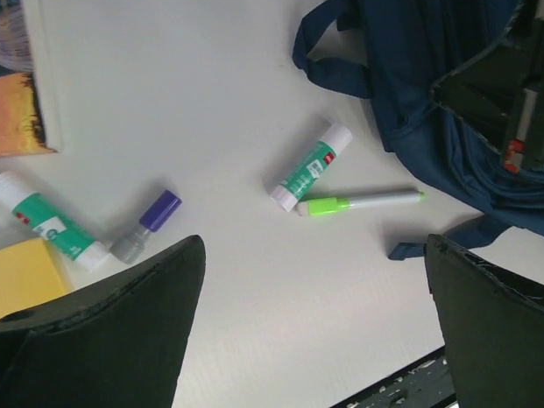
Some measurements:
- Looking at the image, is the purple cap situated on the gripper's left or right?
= left
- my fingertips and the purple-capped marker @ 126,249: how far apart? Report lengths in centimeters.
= 16.8
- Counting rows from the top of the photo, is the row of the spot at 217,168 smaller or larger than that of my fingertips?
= smaller
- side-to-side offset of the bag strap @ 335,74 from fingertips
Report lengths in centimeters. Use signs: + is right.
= 1.6
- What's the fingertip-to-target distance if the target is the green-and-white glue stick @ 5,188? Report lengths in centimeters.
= 21.2
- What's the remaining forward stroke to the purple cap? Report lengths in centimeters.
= 8.0
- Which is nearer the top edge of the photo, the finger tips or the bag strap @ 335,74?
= the bag strap @ 335,74
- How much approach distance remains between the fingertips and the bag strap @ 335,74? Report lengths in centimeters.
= 17.6
